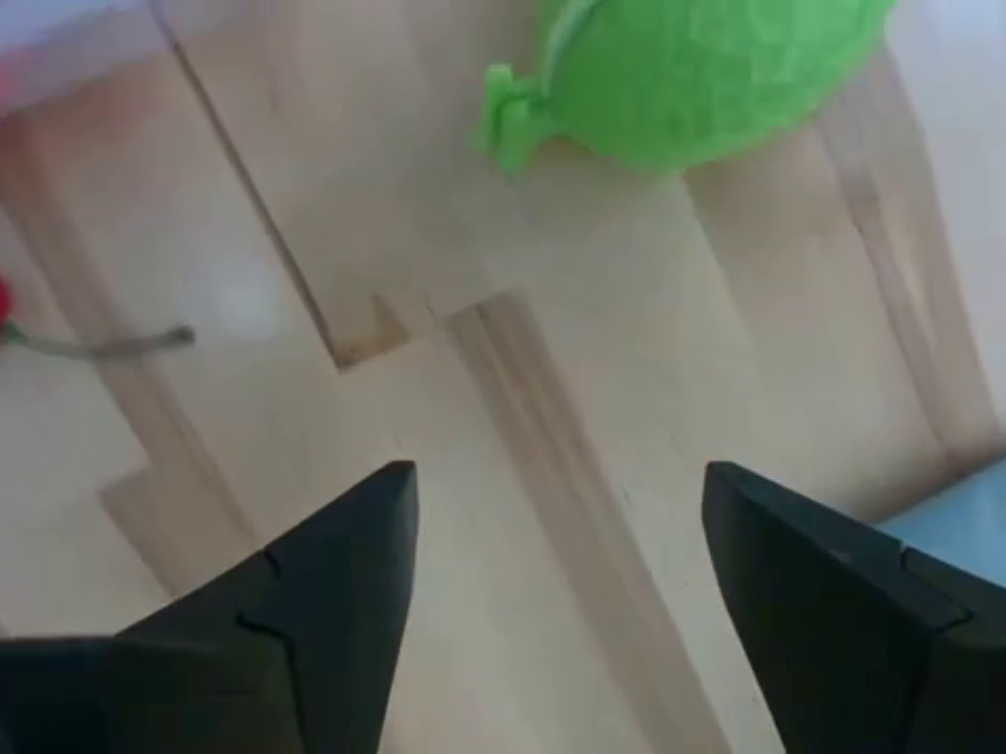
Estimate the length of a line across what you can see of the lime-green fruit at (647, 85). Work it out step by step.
True size ≈ 6.3 cm
Endpoints: (487, 85), (837, 85)
Size in pixels = 837 − 487 = 350 px
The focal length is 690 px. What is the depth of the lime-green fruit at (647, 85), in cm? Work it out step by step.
Depth = focal length × true size / size in pixels = 690 × 6.3 / 350 = 12.4 cm
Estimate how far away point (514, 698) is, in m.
0.167
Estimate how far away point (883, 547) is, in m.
0.076
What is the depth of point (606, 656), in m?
0.169
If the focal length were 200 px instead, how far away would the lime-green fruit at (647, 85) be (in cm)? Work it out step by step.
Depth = focal length × true size / size in pixels = 200 × 6.3 / 350 = 3.6 cm
